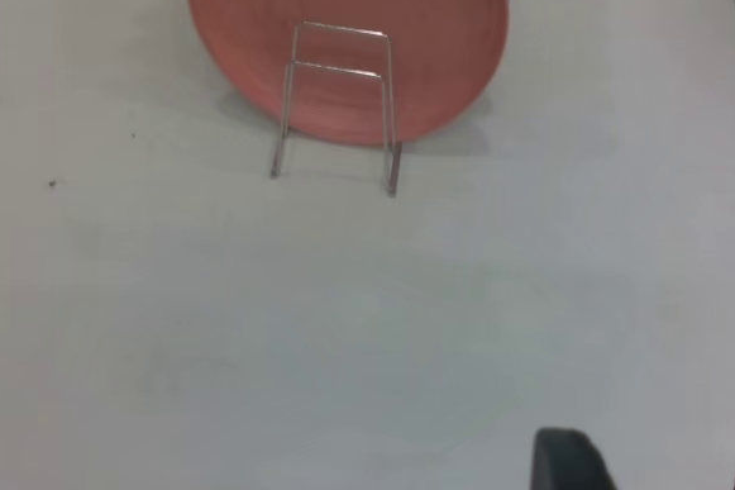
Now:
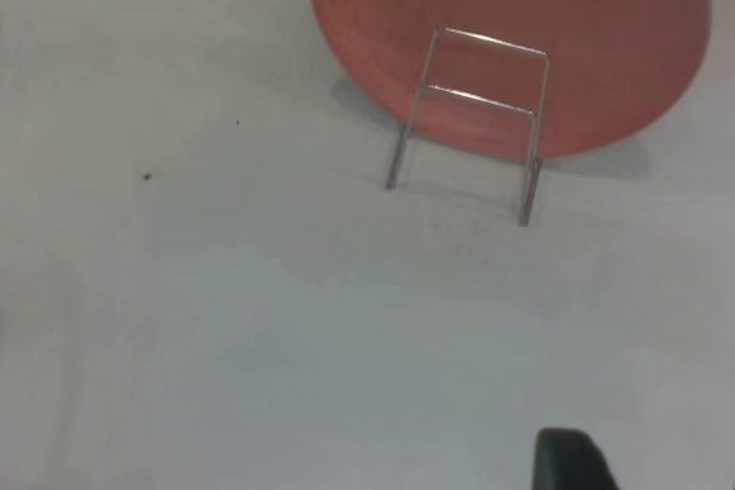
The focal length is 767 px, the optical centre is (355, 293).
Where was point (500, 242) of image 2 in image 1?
[373, 211]
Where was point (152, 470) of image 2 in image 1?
[74, 426]
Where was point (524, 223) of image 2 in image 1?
[392, 195]
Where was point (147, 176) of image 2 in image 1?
[51, 183]
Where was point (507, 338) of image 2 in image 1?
[388, 284]
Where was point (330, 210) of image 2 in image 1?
[223, 198]
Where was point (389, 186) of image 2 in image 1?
[273, 175]
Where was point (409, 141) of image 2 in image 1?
[287, 139]
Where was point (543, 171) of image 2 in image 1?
[403, 154]
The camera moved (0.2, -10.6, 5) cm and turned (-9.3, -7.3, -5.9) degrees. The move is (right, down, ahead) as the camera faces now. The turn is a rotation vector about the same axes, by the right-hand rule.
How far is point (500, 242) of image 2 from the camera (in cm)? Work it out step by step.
Same point in image 1: (373, 211)
Lens distortion: small
Without the rotation = (373, 211) rotated by (9.3, 7.3, 5.9) degrees = (489, 88)
Disparity in y = 88 − 242 = -154 px
Pixels from centre = 88 − 293 = -205 px
Depth = (focal length × move down − pixels from centre × move ahead) / disparity = (767 × (-10.6) − (-205) × 5) / (-154) = (-8130.2 − (-1025)) / (-154) = -7105.2 / (-154) = 46.1 cm
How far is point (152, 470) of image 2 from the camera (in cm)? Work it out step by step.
Same point in image 1: (74, 426)
Lens distortion: small
Without the rotation = (74, 426) rotated by (9.3, 7.3, 5.9) degrees = (178, 275)
Disparity in y = 275 − 470 = -195 px
Pixels from centre = 275 − 293 = -18 px
Depth = (focal length × move down − pixels from centre × move ahead) / disparity = (767 × (-10.6) − (-18) × 5) / (-195) = (-8130.2 − (-90)) / (-195) = -8040.2 / (-195) = 41.2 cm
